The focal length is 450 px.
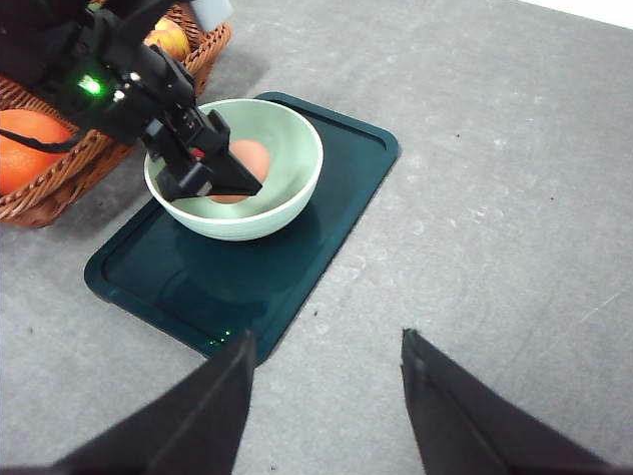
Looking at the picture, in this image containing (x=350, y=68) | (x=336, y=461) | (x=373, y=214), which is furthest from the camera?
(x=350, y=68)

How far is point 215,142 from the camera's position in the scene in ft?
0.96

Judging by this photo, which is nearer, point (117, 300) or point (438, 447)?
point (438, 447)

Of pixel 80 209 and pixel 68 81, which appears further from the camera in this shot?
pixel 80 209

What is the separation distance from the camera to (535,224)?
15.20 inches

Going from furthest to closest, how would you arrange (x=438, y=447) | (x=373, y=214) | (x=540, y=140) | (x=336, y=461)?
1. (x=540, y=140)
2. (x=373, y=214)
3. (x=336, y=461)
4. (x=438, y=447)

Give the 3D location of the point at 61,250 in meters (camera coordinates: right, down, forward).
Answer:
(-0.207, 0.010, 0.375)

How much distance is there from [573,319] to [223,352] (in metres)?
0.31

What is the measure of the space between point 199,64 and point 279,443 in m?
0.33

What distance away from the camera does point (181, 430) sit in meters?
0.08

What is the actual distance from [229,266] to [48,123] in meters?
0.19

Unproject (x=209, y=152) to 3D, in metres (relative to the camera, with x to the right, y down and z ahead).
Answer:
(-0.069, -0.055, 0.295)

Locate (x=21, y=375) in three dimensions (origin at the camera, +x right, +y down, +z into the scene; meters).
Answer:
(-0.202, 0.095, 0.316)

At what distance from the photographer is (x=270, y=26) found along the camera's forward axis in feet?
1.86

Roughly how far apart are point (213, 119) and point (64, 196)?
0.16 metres

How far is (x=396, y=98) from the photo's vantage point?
1.590 ft

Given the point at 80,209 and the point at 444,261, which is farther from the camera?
the point at 80,209

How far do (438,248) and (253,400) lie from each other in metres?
0.19

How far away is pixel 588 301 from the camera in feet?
1.13

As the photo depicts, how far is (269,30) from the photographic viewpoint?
560 millimetres

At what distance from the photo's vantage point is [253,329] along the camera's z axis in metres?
0.33

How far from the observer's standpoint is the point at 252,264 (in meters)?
0.36

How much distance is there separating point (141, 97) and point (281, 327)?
175 mm
